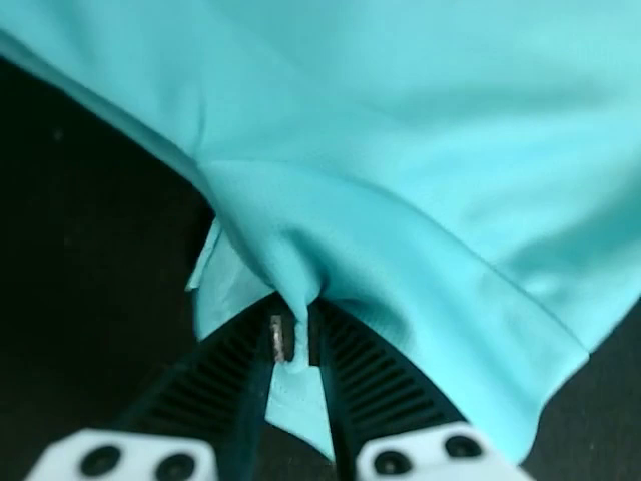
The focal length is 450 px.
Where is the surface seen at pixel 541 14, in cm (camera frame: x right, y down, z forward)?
(6.8, -7.2, 14.4)

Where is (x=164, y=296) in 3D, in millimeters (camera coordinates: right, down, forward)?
(-60, 20, 166)

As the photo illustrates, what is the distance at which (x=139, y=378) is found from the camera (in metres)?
0.174

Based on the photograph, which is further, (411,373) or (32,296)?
(32,296)

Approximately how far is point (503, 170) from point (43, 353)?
178mm

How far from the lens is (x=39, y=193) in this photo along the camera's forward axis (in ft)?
0.505

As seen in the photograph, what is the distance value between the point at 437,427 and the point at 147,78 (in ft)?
0.411

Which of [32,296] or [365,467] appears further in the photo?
[32,296]

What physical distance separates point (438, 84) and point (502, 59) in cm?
2.2

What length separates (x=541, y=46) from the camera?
0.474ft

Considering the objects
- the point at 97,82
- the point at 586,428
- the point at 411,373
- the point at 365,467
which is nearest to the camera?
the point at 365,467

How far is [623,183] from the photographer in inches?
6.16

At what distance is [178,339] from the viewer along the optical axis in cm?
17.0

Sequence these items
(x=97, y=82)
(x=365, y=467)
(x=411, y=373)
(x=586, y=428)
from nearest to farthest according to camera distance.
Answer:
1. (x=365, y=467)
2. (x=411, y=373)
3. (x=97, y=82)
4. (x=586, y=428)

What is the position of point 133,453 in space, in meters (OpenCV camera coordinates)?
(-0.031, 0.034, 0.073)

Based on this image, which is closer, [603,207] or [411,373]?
[411,373]

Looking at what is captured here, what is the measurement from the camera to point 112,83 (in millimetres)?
138

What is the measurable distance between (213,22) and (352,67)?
0.144 feet

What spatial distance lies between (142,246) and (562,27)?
0.517 feet

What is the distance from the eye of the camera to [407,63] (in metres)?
0.143

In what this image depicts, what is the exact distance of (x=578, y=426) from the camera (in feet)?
0.621

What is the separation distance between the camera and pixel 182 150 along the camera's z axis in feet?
0.468

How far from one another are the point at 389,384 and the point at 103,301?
0.118 metres
